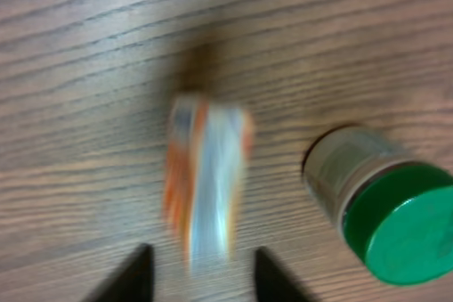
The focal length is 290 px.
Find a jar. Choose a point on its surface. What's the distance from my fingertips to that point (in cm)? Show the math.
Where the fingertips would meet: pixel (206, 260), depth ≈ 9.5 cm
Jar: pixel (409, 216), depth ≈ 14.3 cm
Forward = object depth − fingertip depth = 14.3 − 9.5 = 4.8 cm
Right of the fingertips ≈ 10.1 cm
Down from the fingertips ≈ -0.3 cm
Distance = √(forward² + right² + down²) = √(4.8² + 10.1² + (-0.3)²) = 11.2 cm
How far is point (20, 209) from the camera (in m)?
0.21
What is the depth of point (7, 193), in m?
0.20
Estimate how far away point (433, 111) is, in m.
0.21
